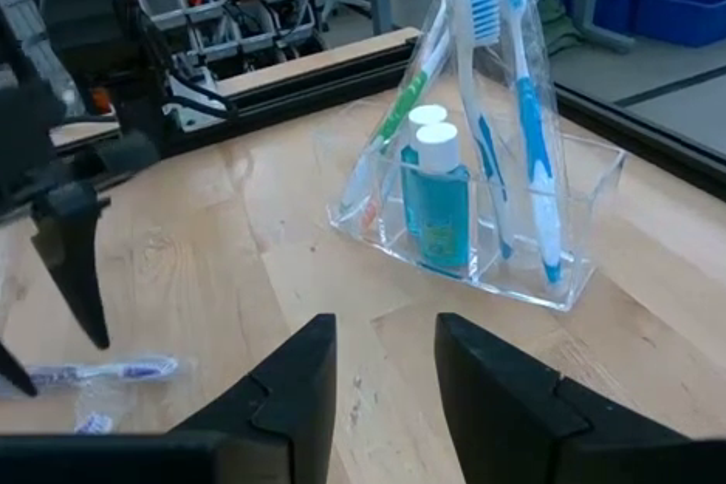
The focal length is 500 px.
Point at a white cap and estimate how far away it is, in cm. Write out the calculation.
Position in the image: (438, 153)
Edges: (434, 123), (441, 172)
Size in the image = √((441 - 434)² + (172 - 123)²) = 49 px
Real size ≈ 2.8 cm
Depth = focal length · real size / size in the image = 500 · 2.8 / 49 = 28.6 cm
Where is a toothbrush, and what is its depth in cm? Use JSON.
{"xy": [539, 161], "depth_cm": 28.9}
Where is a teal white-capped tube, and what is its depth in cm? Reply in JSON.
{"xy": [424, 115], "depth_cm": 28.8}
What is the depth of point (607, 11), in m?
2.744
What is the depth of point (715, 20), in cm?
242.9
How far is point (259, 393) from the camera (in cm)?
6.8
